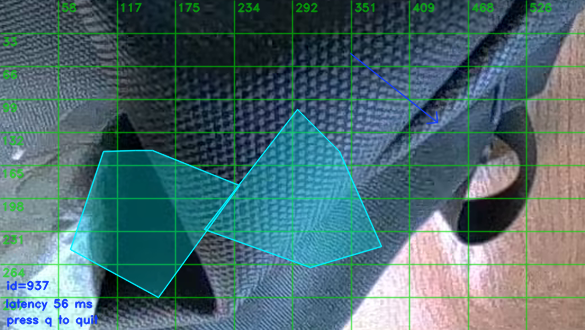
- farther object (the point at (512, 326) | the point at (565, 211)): point at (512, 326)
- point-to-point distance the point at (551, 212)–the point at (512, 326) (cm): 14
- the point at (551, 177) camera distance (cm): 47
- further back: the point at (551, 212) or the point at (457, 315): point at (457, 315)
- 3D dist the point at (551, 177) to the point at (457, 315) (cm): 16
